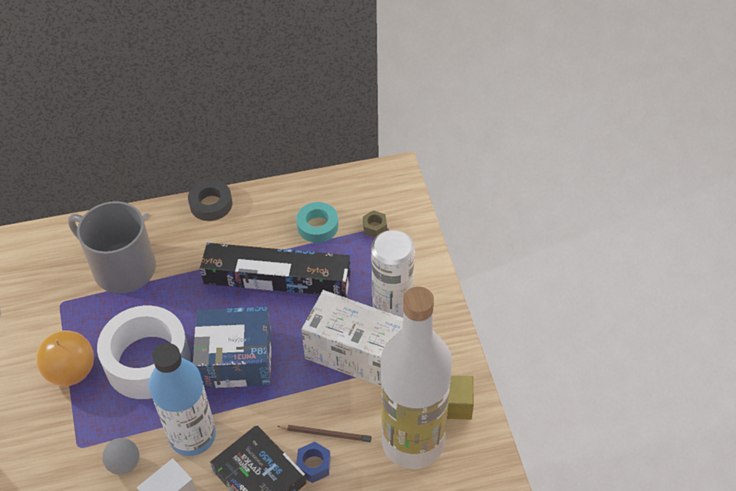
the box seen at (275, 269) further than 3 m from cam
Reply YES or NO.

NO

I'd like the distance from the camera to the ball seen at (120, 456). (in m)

Approximately 1.19 m

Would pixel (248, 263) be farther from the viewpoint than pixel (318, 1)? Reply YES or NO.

NO

